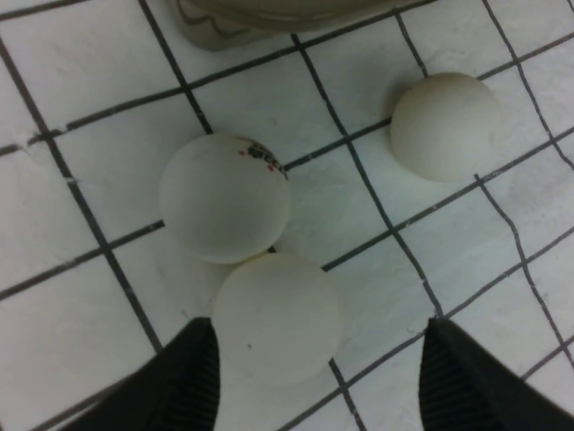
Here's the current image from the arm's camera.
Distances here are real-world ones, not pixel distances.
Measured point to point, point (545, 132) and point (404, 412) are 5.4 inches apart.
The range from the camera to point (545, 132) is 9.2 inches.
distance from point (427, 370) to point (384, 385) is roughly 3.3 inches
Of point (460, 394) and point (384, 385), nearest the camera position is point (460, 394).
